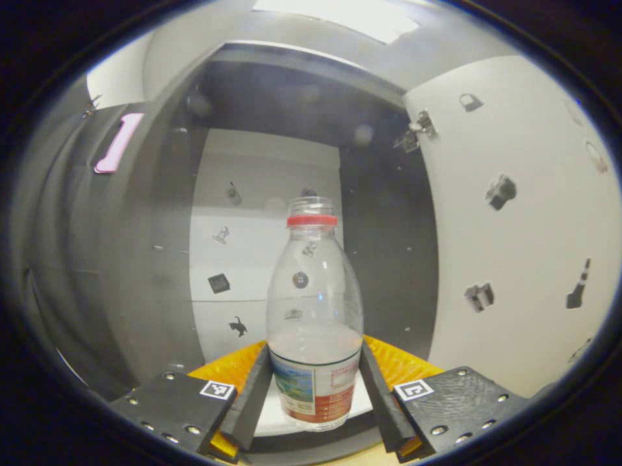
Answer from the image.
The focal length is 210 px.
**What's farther from the viewpoint: the surface at (220, 381) or the surface at (374, 239)?**
The surface at (374, 239)

**Which sits in front relative to the camera, the surface at (257, 382) or the surface at (250, 294)?**
The surface at (257, 382)

**Let me know the depth of the surface at (331, 237). Use m. Round it.**
0.12 m

**Which of these is closer to the viewer: the surface at (212, 343) or the surface at (277, 300)?**
The surface at (277, 300)

